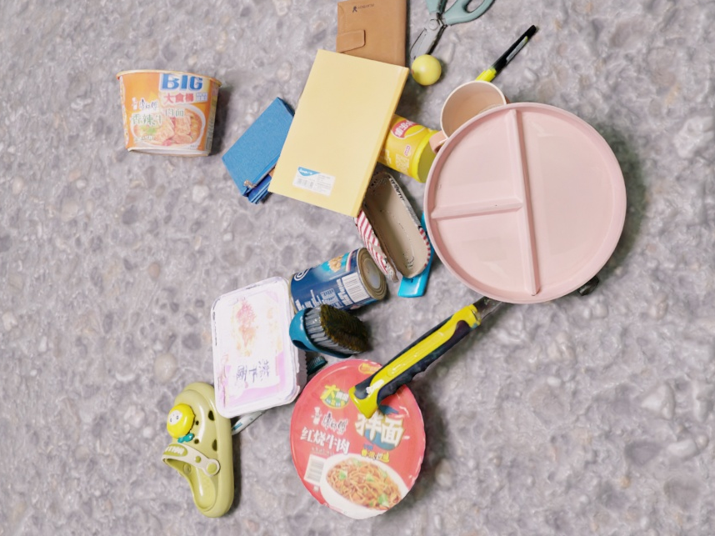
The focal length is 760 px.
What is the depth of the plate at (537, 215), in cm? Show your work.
Edges: (424, 203), (626, 203)
True size parallel to the image plane ≈ 23.3 cm
Size in pixels = 626 - 424 = 202 px
Depth = focal length · true size / size in pixels = 760 · 23.3 / 202 = 87.7 cm
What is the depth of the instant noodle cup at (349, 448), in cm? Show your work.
Edges: (354, 358), (354, 519)
True size parallel to the image plane ≈ 20.6 cm
Size in pixels = 519 - 358 = 161 px
Depth = focal length · true size / size in pixels = 760 · 20.6 / 161 = 97.2 cm
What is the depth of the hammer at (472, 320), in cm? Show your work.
Edges: (359, 411), (597, 275)
True size parallel to the image plane ≈ 33.3 cm
Size in pixels = √((597 - 359)² + (411 - 275)²) = 274 px
Depth = focal length · true size / size in pixels = 760 · 33.3 / 274 = 92.4 cm
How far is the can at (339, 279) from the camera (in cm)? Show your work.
Edges: (294, 305), (384, 274)
True size parallel to the image plane ≈ 12.7 cm
Size in pixels = √((384 - 294)² + (305 - 274)²) = 95 px
Depth = focal length · true size / size in pixels = 760 · 12.7 / 95 = 101.6 cm
